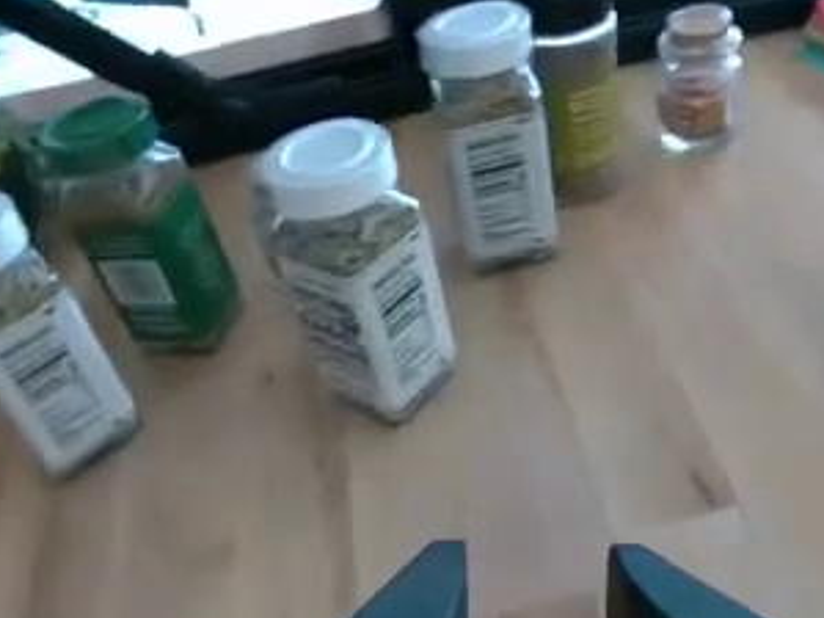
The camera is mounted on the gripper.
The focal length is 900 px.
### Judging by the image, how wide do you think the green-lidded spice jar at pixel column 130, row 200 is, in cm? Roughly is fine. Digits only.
5

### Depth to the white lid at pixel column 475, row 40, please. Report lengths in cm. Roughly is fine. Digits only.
34

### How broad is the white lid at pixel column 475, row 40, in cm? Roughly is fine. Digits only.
4

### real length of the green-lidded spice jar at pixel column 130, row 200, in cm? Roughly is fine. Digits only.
11

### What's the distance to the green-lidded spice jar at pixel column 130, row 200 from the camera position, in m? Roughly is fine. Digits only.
0.36

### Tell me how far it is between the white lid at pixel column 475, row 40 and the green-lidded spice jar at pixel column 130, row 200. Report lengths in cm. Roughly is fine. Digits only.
15

